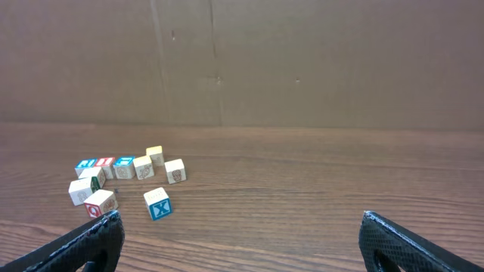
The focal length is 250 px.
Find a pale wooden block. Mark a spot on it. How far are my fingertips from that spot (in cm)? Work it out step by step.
Where the fingertips would meet: pixel (239, 224), depth ≈ 9.5 cm
Pale wooden block: pixel (174, 166), depth ≈ 42.9 cm
Ahead = object depth − fingertip depth = 42.9 − 9.5 = 33.4 cm
Right of the fingertips ≈ -11.4 cm
Down from the fingertips ≈ 2.1 cm
Distance = √(ahead² + right² + down²) = √(33.4² + (-11.4)² + 2.1²) = 35.4 cm
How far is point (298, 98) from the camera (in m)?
0.595
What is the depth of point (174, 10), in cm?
56.3
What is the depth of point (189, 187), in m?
0.424
